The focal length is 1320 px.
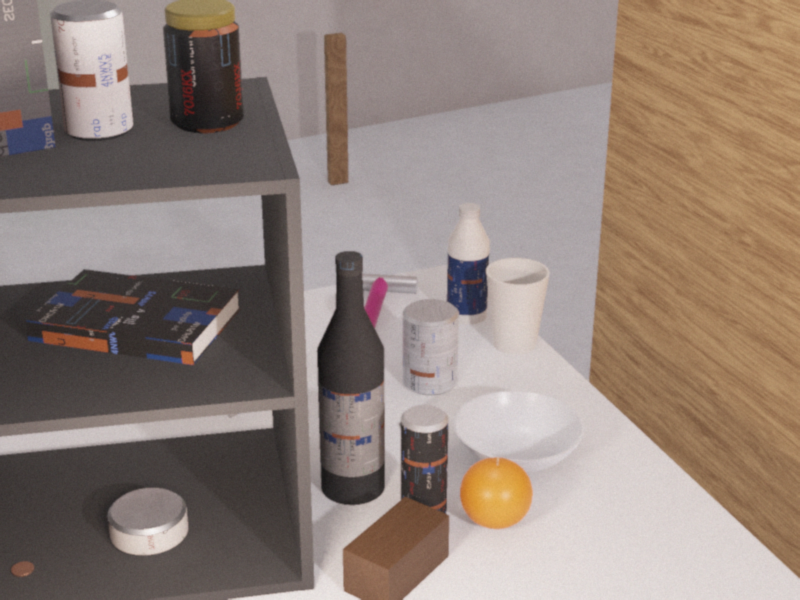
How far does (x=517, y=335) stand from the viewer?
1824 millimetres

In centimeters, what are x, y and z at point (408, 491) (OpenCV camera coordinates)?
(1.0, 21.4, 147.2)

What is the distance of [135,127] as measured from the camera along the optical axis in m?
1.300

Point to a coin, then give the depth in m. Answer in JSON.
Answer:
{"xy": [22, 569], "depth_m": 1.398}

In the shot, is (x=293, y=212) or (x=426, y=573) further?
(x=426, y=573)

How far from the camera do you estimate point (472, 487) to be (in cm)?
145.6

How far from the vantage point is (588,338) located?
10.346 feet

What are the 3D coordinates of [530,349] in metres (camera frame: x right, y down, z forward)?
(0.183, 0.069, 1.846)

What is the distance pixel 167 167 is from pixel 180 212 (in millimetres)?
2658

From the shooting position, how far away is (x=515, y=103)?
4.698 meters

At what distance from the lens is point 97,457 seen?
159.0cm

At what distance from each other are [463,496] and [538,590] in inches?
5.46

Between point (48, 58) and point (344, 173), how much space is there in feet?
3.062

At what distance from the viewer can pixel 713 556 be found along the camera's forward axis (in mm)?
1443

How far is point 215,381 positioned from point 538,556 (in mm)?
413

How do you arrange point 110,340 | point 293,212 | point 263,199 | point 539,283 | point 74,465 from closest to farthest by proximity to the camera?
point 293,212 → point 110,340 → point 263,199 → point 74,465 → point 539,283

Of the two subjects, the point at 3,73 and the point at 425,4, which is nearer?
the point at 3,73

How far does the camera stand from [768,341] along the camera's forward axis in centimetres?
182.8
